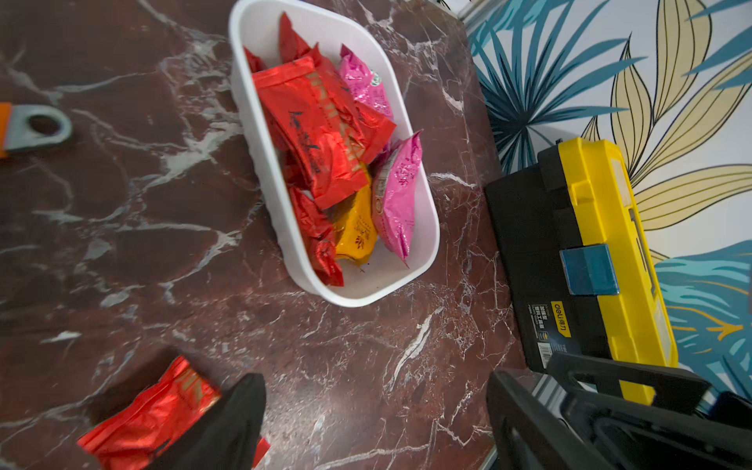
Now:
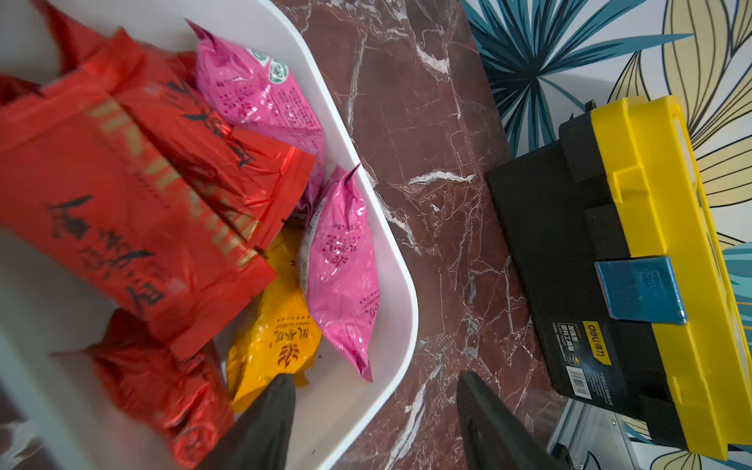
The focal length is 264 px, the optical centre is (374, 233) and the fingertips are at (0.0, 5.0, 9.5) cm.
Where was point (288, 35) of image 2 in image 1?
[383, 62]
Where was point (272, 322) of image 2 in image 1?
[357, 214]
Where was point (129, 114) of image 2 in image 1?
[321, 80]
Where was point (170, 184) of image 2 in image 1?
[333, 116]
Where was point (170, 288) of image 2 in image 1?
[323, 168]
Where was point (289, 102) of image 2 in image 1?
[378, 97]
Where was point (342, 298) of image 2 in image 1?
[402, 205]
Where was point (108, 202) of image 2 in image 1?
[308, 117]
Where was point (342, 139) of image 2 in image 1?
[405, 123]
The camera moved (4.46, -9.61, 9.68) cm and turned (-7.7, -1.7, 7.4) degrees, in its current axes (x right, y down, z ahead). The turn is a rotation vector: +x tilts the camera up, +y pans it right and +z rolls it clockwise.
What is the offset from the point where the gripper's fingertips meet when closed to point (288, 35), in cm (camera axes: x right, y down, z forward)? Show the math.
Match in image 1: (383, 62)
Lens distortion: small
With the camera's turn undone = (383, 62) rotated by (7.7, 1.7, -7.4) degrees = (365, 6)
Parallax in x = 365 − 288 = 77 px
Pixels from centre = 365 − 374 = -9 px
Depth = (focal length × move right − pixels from centre × move ahead) ÷ parallax = (264 × 4.46 − (-9) × 9.68) ÷ 77 = (1177.44 − (-87.12)) ÷ 77 = 1264.56 ÷ 77 = 16.4 cm
Right of the camera ≈ -5.4 cm
Down from the camera ≈ -11.5 cm
From the fingertips = (right, down, depth) − fingertips = (-5.4, -11.5, 16.4) − (0.0, 5.0, 9.5) = (-5.4, -16.5, 6.9) cm
If I closed now, would that point be between the fingertips? no
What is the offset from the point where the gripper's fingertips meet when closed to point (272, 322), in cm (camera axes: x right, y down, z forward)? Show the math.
Match in image 1: (357, 214)
Lens distortion: small
With the camera's turn undone = (357, 214) rotated by (7.7, 1.7, -7.4) degrees = (360, 180)
Parallax in y = 180 − 322 = -142 px
Pixels from centre = 180 − 233 = -53 px
Depth = (focal length × move down − pixels from centre × move ahead) ÷ parallax = (264 × (-9.61) − (-53) × 9.68) ÷ (-142) = (-2537.04 − (-513.04)) ÷ (-142) = -2024 ÷ (-142) = 14.3 cm
Right of the camera ≈ -5.6 cm
Down from the camera ≈ 4.5 cm
From the fingertips = (right, down, depth) − fingertips = (-5.6, 4.5, 14.3) − (0.0, 5.0, 9.5) = (-5.6, -0.5, 4.8) cm
If I closed now, would that point be between the fingertips? no
